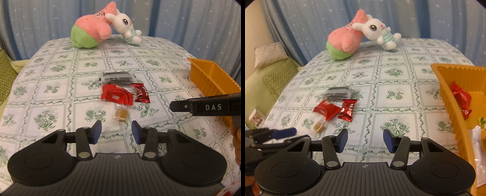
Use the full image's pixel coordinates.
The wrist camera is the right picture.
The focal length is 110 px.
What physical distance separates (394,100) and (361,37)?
32.8cm

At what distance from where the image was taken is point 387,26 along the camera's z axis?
0.588 metres

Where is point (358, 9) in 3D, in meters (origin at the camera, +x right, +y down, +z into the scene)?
(-0.046, -0.631, 0.558)

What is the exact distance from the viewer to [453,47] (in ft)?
1.193

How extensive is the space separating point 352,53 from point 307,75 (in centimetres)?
21.4

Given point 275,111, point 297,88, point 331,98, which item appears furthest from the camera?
point 297,88

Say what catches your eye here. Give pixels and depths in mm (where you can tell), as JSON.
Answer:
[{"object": "red wrapped snack", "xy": [461, 98], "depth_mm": 166}, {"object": "white packet", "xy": [478, 144]}, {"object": "pale pillow", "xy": [269, 54]}, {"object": "green zigzag cushion", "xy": [279, 78], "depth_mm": 881}]

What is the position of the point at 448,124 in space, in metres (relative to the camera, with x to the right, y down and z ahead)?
(0.155, 0.038, 0.167)

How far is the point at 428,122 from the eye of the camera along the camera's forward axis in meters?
0.184

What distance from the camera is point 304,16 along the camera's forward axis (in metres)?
0.684

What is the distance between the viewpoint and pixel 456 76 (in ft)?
0.619

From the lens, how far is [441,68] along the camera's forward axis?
0.189 m

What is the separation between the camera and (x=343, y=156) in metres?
0.179

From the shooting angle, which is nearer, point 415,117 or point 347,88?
point 415,117

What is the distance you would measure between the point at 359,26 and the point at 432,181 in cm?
46.8

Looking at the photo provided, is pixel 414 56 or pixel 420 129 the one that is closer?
pixel 420 129

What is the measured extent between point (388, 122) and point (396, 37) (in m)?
0.382

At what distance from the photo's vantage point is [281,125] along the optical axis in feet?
0.866
